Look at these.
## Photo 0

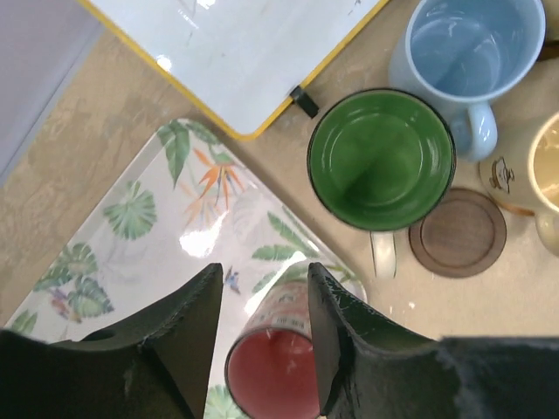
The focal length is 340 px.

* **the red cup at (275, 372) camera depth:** 303 mm.
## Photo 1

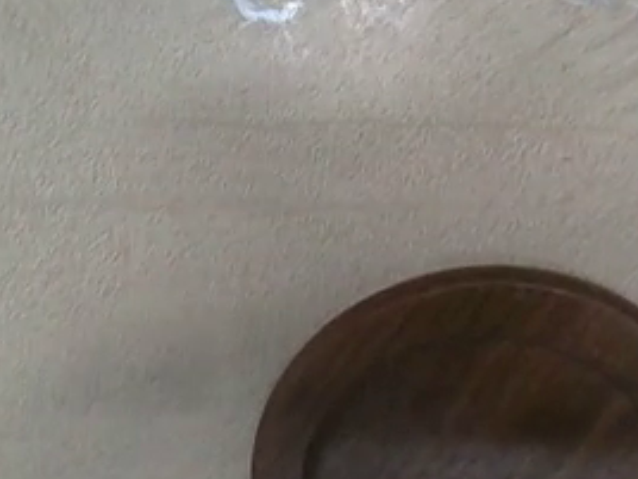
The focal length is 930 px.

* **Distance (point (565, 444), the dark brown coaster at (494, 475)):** 15 mm.
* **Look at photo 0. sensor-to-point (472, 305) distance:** 343 mm.
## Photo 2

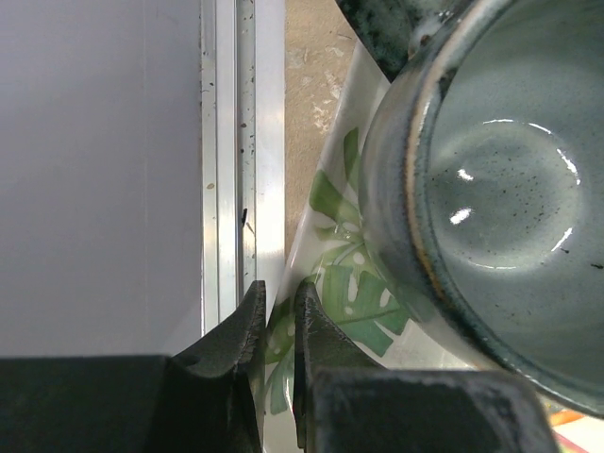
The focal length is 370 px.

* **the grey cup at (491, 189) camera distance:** 151 mm.
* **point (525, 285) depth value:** 149 mm.
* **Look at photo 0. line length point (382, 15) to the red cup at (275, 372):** 355 mm.
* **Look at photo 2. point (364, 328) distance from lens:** 157 mm.
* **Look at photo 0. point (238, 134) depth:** 339 mm.
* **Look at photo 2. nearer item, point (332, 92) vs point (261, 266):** Point (332, 92).
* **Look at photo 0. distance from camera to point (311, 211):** 368 mm.
